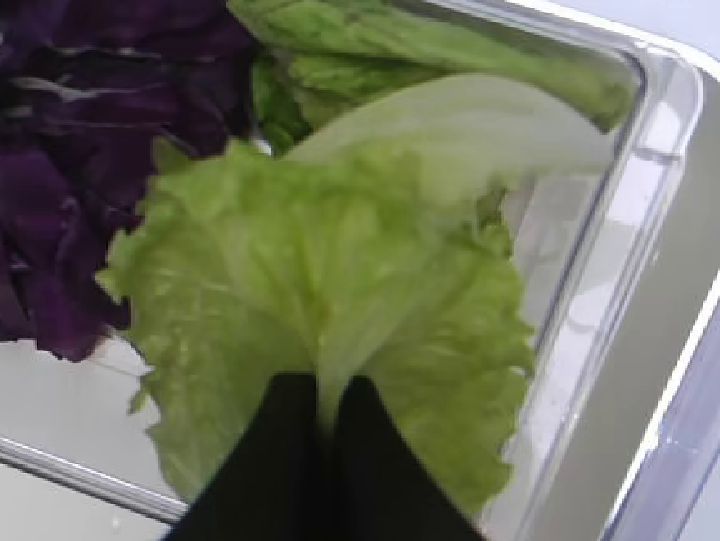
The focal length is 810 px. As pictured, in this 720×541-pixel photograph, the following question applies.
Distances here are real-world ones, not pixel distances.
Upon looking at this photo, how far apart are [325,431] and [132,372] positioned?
0.148 m

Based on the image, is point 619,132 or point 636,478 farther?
point 636,478

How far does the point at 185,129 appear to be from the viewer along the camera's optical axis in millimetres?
194

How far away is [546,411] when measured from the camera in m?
0.231

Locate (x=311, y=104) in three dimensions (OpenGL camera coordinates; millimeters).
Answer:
(-11, 38, -185)

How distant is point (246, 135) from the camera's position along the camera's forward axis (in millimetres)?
207

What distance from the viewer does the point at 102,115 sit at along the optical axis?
0.612ft

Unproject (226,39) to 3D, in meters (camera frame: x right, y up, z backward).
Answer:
(-0.032, 0.056, -0.193)

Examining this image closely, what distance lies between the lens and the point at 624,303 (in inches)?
8.67

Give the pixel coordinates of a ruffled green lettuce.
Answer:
(323,268)

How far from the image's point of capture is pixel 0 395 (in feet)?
0.808

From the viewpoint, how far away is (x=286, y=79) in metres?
0.188

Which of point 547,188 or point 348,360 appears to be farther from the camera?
point 547,188

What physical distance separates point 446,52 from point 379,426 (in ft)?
0.305

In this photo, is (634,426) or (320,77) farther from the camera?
(634,426)

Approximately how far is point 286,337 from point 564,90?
0.288 feet

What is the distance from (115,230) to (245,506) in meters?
0.132

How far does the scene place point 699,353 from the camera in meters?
0.222
